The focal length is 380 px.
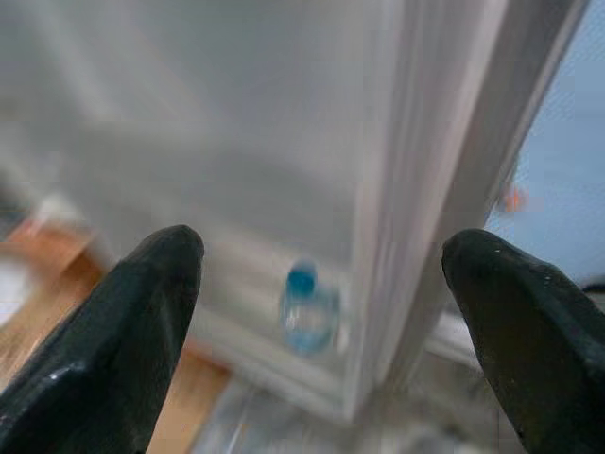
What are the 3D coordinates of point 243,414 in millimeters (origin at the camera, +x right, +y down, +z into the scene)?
(-120, 392, 779)

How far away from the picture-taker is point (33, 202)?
32.03 inches

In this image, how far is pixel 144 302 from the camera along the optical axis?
6.7cm

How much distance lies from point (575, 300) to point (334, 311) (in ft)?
1.18

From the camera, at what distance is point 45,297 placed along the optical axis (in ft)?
3.25

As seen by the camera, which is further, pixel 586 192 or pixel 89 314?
pixel 586 192

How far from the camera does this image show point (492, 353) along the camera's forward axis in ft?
0.26

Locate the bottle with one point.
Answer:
(306, 310)

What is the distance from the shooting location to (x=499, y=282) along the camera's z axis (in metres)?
0.08

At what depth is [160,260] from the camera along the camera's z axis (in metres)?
0.08

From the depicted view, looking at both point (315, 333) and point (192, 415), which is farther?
point (192, 415)

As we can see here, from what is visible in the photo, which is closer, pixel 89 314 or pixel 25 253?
pixel 89 314

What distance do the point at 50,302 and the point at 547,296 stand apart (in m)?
1.17

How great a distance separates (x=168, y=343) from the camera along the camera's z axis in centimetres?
7.6

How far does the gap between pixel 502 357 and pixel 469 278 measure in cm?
1.9

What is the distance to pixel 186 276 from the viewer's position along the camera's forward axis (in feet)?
0.28

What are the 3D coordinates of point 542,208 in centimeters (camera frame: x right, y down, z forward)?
(26.4, -1.4, 42.2)
